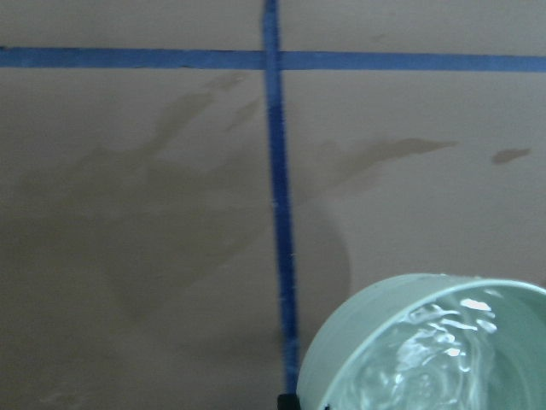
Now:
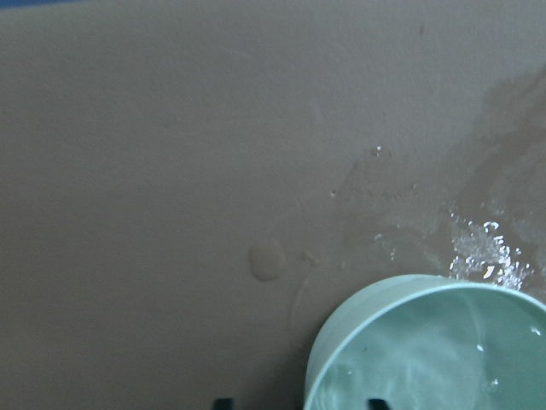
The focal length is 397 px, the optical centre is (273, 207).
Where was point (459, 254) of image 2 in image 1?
out of view
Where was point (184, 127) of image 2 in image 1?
out of view
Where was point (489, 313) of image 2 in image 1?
out of view
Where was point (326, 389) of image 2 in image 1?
out of view
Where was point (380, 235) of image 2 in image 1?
out of view
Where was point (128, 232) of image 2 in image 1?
out of view
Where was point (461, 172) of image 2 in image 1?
out of view
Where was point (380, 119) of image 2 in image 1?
out of view
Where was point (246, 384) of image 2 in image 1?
out of view
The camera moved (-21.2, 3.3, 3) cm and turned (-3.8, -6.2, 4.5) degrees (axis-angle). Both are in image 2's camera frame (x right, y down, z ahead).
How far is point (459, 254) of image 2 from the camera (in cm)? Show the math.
Match in image 1: out of view, so can't triangulate
Estimated depth ~ 19.0 cm
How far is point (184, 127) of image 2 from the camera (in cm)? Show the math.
Match in image 1: out of view, so can't triangulate
Estimated depth ~ 16.8 cm
